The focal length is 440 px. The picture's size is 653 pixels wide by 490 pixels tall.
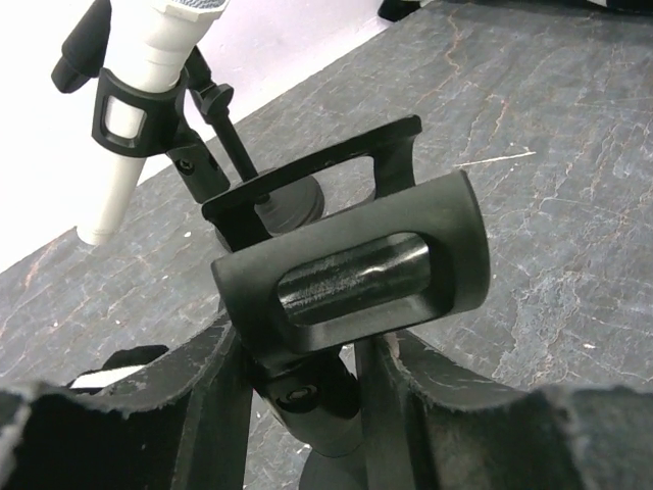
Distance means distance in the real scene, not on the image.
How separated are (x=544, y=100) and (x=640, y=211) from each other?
160 millimetres

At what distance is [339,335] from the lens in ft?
0.263

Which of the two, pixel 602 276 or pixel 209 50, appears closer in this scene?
pixel 602 276

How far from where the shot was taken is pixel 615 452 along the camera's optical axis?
0.104 feet

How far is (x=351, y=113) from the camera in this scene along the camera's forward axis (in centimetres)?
51.6

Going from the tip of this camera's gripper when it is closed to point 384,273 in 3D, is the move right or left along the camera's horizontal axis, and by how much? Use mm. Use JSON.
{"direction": "right", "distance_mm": 17}

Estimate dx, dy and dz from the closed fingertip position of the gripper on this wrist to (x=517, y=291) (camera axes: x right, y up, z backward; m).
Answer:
(0.140, -0.013, -0.161)

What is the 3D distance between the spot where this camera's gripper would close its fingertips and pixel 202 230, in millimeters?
336

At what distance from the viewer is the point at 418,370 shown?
8.3 cm

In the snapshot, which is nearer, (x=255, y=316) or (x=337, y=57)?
(x=255, y=316)

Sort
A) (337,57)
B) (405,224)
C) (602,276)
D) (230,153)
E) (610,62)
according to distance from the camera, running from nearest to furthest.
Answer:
(405,224) → (602,276) → (230,153) → (610,62) → (337,57)

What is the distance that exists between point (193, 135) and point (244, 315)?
194mm

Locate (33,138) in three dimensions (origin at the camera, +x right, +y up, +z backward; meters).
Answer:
(-0.340, 0.124, -0.497)

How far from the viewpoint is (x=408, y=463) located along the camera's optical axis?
6.7 centimetres

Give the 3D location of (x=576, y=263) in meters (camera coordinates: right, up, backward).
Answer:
(0.174, -0.013, -0.311)

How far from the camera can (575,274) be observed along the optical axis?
12.05 inches

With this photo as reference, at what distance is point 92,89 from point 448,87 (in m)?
0.409

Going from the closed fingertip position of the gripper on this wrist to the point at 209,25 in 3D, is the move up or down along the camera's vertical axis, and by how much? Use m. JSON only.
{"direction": "up", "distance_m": 0.113}

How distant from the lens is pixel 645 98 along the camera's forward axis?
39.4 cm

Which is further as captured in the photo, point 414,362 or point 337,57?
point 337,57

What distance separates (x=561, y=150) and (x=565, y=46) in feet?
0.566

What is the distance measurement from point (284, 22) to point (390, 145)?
0.570m

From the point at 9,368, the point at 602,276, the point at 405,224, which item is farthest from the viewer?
the point at 9,368

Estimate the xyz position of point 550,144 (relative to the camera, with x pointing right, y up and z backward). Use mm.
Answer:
(196, 88, -391)

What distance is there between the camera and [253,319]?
0.074 metres

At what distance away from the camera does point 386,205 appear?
0.229ft

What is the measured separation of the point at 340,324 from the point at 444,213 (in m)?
0.027
